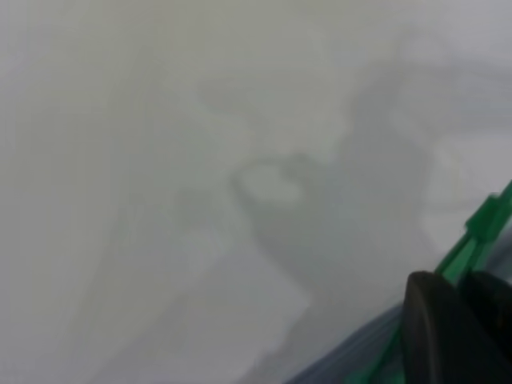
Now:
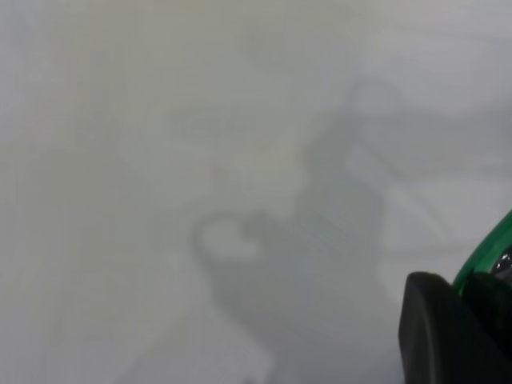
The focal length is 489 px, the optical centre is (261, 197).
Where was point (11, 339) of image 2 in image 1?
[61, 261]
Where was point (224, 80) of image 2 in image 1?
[273, 16]
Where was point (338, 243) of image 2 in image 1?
[385, 185]
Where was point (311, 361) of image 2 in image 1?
[352, 298]
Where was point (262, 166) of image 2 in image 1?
[308, 105]
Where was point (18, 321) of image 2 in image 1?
[68, 244]
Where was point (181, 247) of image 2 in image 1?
[225, 182]
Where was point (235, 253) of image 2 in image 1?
[279, 190]
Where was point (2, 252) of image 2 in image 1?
[53, 179]
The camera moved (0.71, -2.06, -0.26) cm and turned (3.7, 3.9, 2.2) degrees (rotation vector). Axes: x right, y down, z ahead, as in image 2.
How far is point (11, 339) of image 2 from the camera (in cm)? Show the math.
In image 1: (61, 261)
Lens distortion: small
Without the rotation = (61, 261) rotated by (-3.7, -3.9, -2.2) degrees = (22, 305)
Parallax in y = 305 - 339 = -34 px
Pixels from centre = 305 - 197 = 108 px
Depth = (focal length × move down - pixels from centre × move ahead) / parallax = (489 × (-2.06) - 108 × (-0.26)) / (-34) = (-1007.34 - (-28.08)) / (-34) = -979.26 / (-34) = 28.8 cm
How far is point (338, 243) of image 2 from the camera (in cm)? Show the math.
In image 1: (385, 185)
Lens distortion: small
Without the rotation = (385, 185) rotated by (-3.7, -3.9, -2.2) degrees = (350, 212)
Parallax in y = 212 - 243 = -31 px
Pixels from centre = 212 - 197 = 15 px
Depth = (focal length × move down - pixels from centre × move ahead) / parallax = (489 × (-2.06) - 15 × (-0.26)) / (-31) = (-1007.34 - (-3.9)) / (-31) = -1003.44 / (-31) = 32.4 cm
